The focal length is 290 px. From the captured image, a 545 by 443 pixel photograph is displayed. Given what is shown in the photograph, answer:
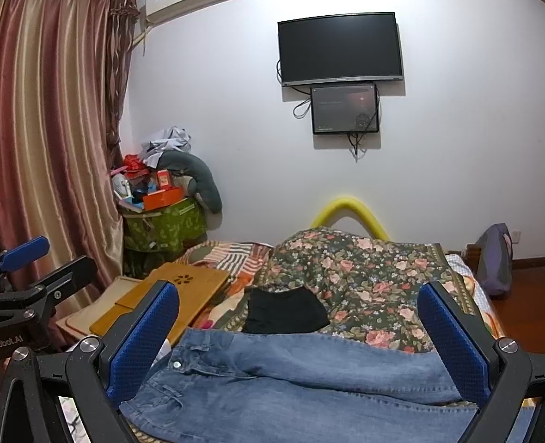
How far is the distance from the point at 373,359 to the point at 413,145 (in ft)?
4.60

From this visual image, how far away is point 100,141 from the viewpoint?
1.68 metres

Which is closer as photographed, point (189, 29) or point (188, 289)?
point (188, 289)

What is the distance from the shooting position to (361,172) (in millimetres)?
1682

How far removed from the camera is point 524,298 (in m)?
1.21

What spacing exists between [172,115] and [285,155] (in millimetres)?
922

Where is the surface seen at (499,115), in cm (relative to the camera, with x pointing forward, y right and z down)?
(126.0, 139.4, -64.2)

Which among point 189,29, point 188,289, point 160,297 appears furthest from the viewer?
point 189,29

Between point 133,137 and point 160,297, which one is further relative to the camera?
point 133,137

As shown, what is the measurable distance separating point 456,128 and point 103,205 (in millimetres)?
2300

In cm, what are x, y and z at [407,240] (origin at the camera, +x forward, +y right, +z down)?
(173.1, 88.8, 13.2)

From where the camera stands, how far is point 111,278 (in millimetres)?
1659

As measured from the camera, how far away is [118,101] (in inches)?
72.90

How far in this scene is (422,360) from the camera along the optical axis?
0.48 m

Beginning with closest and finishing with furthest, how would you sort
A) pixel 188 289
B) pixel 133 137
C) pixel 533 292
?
pixel 188 289 < pixel 533 292 < pixel 133 137

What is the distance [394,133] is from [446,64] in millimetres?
573

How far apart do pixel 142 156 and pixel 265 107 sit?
98.9 cm

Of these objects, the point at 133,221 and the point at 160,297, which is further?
the point at 133,221

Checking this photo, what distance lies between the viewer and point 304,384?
45.0 centimetres

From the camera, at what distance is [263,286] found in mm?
930

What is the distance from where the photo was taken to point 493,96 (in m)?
1.23

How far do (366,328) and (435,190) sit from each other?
51.42 inches

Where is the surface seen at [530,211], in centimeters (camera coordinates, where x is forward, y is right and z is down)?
(136.7, 176.5, -4.2)
